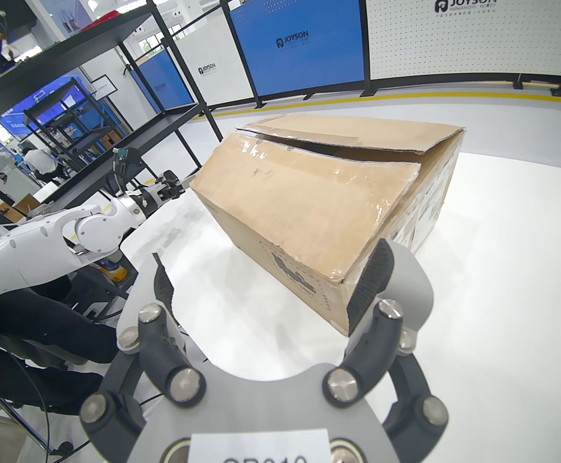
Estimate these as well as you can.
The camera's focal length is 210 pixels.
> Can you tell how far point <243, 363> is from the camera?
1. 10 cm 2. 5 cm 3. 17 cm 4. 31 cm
4
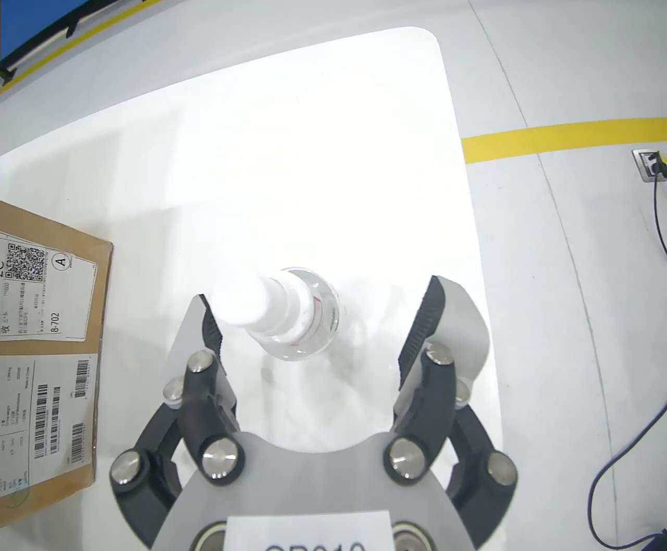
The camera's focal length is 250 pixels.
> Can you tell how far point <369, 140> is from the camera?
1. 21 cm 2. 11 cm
1
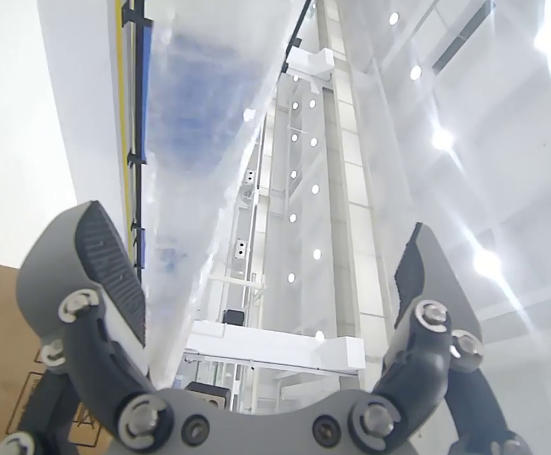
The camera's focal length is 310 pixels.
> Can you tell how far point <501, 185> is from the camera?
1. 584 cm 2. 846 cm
1
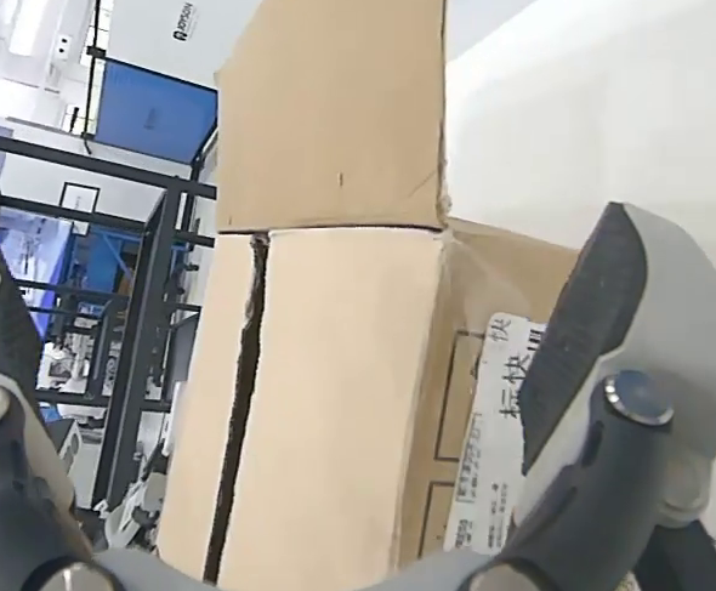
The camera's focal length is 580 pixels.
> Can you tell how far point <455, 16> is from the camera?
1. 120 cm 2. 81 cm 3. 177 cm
3
